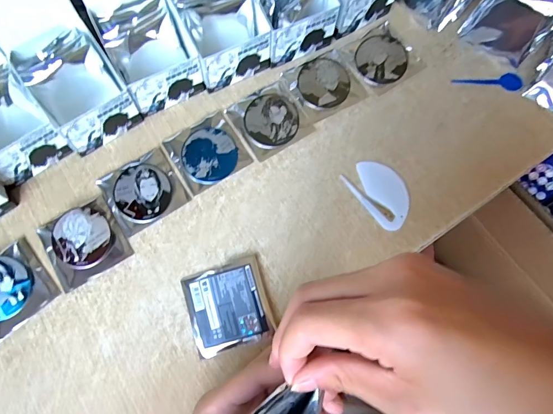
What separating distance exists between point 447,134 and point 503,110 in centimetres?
6.8

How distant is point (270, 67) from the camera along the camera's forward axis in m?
0.41

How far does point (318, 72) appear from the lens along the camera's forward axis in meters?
0.40

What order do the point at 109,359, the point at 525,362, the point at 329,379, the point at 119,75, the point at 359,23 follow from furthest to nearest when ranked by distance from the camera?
the point at 359,23, the point at 119,75, the point at 109,359, the point at 329,379, the point at 525,362

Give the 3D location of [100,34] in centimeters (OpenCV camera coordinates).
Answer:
(-16.7, -16.3, 33.4)

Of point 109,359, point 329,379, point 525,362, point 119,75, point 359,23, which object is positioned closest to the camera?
point 525,362

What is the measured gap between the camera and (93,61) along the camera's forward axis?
1.092 ft

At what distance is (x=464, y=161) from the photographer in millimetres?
387

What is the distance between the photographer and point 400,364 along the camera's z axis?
0.489ft

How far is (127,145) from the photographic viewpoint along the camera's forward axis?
0.37 metres

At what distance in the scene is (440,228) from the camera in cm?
35.8

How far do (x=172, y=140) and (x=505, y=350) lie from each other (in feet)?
1.03

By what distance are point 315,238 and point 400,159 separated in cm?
11.9

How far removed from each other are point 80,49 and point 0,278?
22.0 cm

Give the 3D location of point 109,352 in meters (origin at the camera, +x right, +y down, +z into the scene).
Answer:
(-0.145, 0.127, 0.307)

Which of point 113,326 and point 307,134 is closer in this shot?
point 113,326

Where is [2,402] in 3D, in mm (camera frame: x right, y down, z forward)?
(-232, 166, 291)

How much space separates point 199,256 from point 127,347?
101 millimetres

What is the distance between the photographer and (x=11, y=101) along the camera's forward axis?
311mm

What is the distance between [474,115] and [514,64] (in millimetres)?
79

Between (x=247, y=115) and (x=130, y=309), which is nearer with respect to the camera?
(x=130, y=309)

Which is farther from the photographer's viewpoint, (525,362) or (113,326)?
(113,326)

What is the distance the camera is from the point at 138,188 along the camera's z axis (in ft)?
1.14
